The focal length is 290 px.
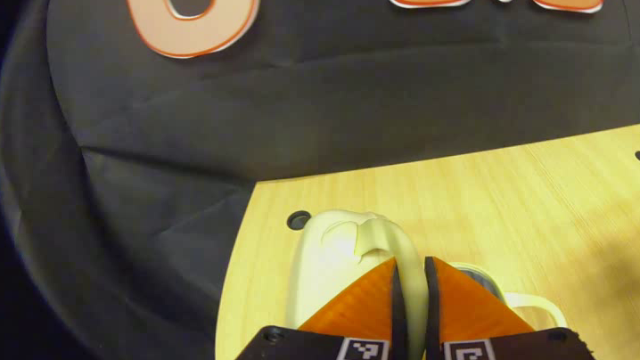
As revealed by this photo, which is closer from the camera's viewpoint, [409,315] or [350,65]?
[409,315]

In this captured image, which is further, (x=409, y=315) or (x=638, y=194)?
(x=638, y=194)

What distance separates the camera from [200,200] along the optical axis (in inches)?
30.00

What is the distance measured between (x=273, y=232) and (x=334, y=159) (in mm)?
229

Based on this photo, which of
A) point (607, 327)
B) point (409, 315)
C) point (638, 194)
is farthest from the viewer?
point (638, 194)

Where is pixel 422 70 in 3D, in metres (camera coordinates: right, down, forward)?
(0.153, -0.196, 0.397)

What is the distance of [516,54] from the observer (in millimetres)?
335

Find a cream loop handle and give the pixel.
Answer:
[540, 303]

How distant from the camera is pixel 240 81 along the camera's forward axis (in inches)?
18.56

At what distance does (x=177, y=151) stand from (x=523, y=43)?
2.479 feet

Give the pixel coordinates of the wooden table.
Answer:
[578,221]

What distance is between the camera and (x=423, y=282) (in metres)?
0.111

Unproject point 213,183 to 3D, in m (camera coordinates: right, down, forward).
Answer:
(-0.292, 0.017, 0.740)

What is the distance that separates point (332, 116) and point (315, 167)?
16.2 cm

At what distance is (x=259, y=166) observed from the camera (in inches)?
25.61

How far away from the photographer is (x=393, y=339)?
77mm

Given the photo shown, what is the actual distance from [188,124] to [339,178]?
14.72 inches

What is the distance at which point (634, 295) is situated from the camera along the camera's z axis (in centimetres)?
18.0

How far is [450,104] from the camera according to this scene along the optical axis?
44.2cm
